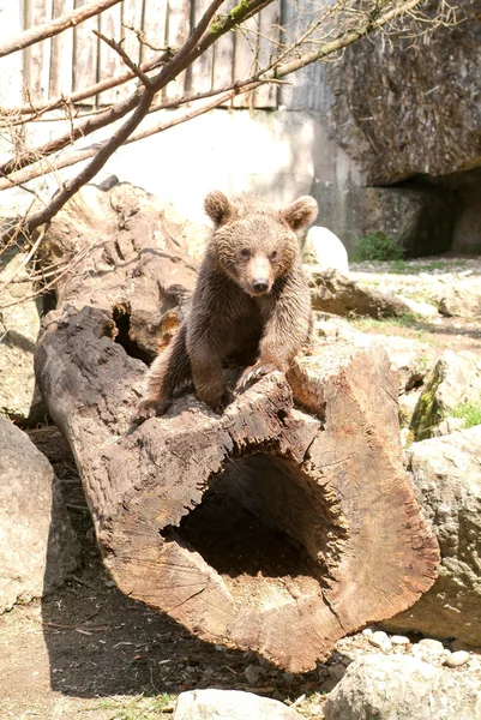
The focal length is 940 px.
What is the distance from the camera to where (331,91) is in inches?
457

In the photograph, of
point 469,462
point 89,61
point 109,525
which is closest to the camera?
point 109,525

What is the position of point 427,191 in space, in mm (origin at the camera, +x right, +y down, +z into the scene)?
(2360, -2126, 11891)

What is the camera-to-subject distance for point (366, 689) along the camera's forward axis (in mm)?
3602

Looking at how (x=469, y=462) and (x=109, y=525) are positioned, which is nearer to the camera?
(x=109, y=525)

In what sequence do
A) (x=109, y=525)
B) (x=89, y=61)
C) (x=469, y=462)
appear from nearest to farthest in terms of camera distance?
(x=109, y=525) < (x=469, y=462) < (x=89, y=61)

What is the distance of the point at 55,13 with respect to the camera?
1077cm

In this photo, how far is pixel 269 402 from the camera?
381cm

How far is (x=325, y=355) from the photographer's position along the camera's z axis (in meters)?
4.23

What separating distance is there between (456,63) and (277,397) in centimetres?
763

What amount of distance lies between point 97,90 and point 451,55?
531cm

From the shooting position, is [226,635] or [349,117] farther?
[349,117]

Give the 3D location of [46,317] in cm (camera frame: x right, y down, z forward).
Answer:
(-131, -29, 638)

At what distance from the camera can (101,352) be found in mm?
5309

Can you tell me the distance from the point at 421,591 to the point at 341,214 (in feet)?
26.7

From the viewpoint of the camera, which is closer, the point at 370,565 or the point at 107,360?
the point at 370,565

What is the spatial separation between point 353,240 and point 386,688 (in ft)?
28.0

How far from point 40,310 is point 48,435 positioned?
3.64 ft

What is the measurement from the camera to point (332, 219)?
1161 cm

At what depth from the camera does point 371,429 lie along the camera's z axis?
13.1 ft

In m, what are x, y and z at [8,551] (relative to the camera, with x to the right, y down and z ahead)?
(-1.23, 1.02, 5.01)

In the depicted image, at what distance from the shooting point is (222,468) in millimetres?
3855

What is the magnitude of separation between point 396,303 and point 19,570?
4721 mm
